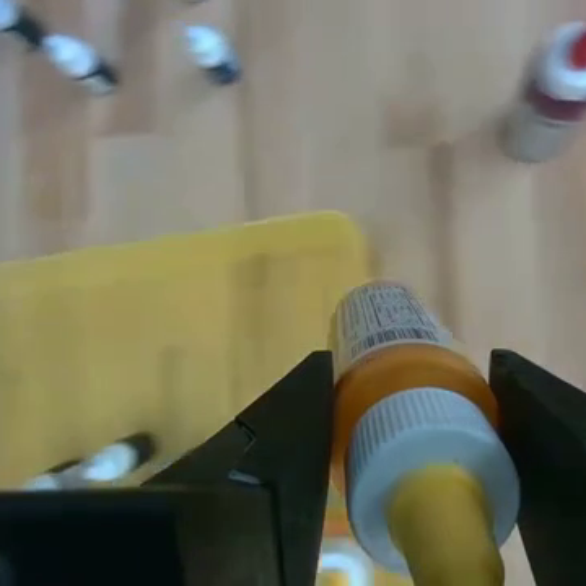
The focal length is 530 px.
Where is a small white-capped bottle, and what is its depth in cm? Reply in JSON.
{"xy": [72, 56], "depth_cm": 28.3}
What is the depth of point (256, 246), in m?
0.312
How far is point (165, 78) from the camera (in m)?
0.320
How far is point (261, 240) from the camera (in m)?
0.312
